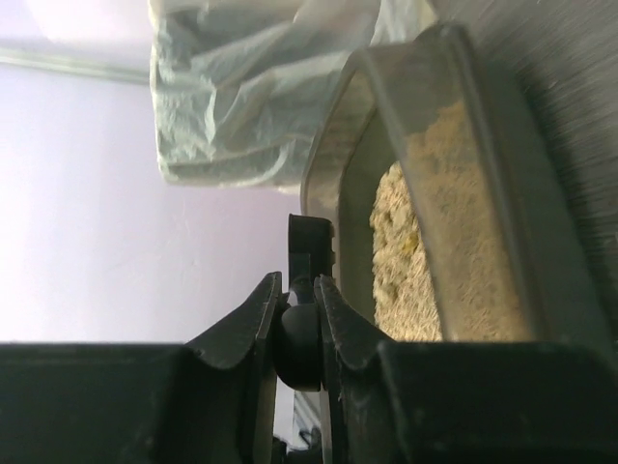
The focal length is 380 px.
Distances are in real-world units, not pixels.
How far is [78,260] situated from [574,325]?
0.920 m

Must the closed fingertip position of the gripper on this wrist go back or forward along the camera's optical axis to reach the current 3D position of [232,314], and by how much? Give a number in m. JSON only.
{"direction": "back", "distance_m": 0.049}

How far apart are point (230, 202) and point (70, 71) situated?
48.1cm

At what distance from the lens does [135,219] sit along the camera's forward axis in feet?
2.880

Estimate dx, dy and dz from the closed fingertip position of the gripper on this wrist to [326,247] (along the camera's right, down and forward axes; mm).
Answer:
(15, -11, 67)

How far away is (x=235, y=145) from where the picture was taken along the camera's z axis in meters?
0.404

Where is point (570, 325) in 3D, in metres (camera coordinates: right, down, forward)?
(0.119, 0.040, 0.167)

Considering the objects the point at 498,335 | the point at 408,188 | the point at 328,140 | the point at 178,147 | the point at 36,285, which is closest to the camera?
the point at 498,335

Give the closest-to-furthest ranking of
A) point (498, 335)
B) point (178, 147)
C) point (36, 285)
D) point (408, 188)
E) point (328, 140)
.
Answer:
point (498, 335)
point (408, 188)
point (328, 140)
point (178, 147)
point (36, 285)

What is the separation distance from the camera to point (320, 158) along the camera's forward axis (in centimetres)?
37.3

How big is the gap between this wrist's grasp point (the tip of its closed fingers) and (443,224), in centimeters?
7.7

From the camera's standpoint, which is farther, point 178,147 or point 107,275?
point 107,275

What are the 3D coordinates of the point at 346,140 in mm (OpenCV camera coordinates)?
(41, -92, 365)

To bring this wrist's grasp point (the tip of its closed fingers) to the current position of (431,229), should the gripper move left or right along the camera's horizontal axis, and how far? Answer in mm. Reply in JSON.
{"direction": "right", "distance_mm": 63}

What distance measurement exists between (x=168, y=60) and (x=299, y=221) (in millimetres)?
254

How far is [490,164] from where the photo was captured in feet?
0.609

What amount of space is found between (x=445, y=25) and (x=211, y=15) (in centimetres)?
24.7

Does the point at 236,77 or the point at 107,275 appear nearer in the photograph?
the point at 236,77

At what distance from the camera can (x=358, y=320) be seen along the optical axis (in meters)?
0.096

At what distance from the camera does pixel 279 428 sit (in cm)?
88.6

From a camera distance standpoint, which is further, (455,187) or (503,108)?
(503,108)

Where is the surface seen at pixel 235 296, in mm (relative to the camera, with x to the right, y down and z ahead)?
(-163, 142, 903)

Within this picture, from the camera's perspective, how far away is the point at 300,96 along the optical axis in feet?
1.304

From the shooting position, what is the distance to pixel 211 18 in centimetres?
37.9

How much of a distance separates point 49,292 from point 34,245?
0.363 ft

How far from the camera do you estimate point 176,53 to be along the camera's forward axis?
0.366 metres

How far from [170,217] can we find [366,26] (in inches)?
25.36
